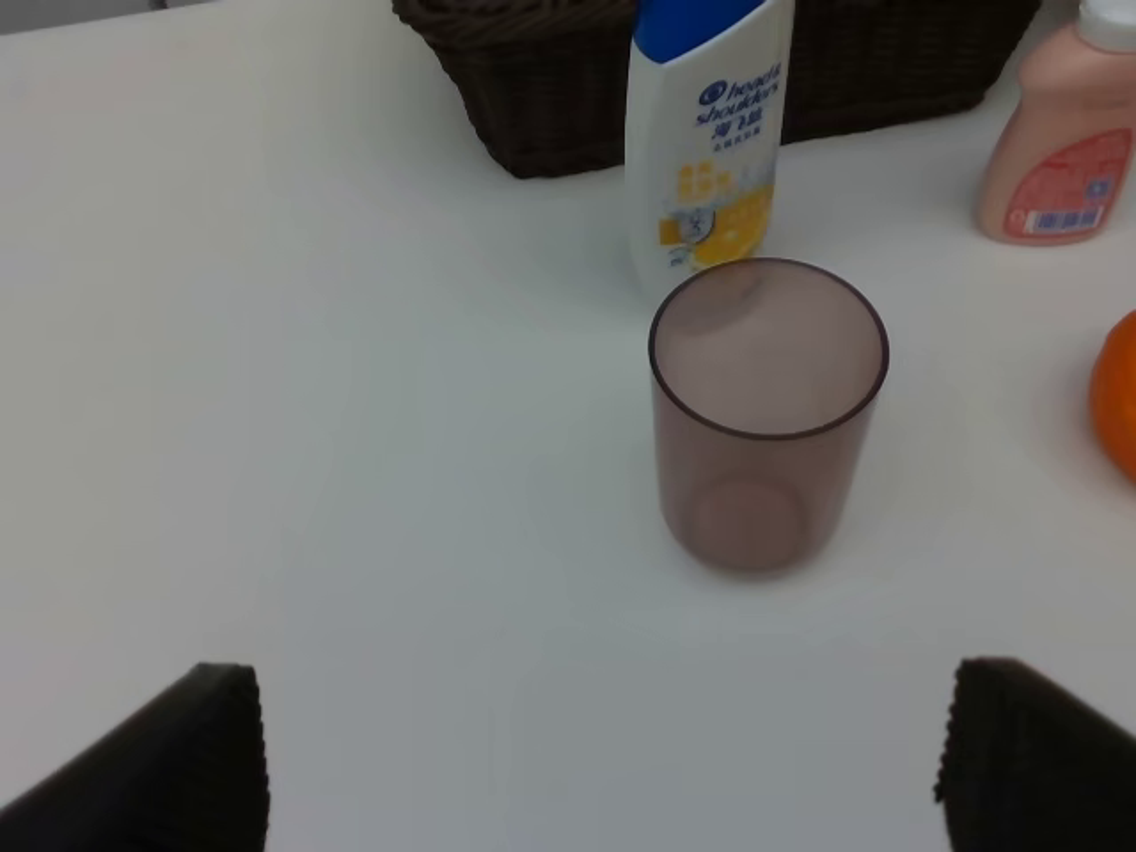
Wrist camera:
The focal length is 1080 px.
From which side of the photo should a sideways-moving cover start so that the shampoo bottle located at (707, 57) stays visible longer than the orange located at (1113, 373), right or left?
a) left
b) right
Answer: b) right
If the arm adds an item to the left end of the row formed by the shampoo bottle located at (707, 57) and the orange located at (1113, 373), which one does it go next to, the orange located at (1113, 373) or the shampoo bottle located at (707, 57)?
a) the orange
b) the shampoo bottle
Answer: b) the shampoo bottle
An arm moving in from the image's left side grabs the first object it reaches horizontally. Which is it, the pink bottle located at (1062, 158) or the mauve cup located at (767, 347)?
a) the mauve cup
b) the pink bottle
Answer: a) the mauve cup
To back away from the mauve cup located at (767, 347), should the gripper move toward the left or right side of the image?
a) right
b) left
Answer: b) left
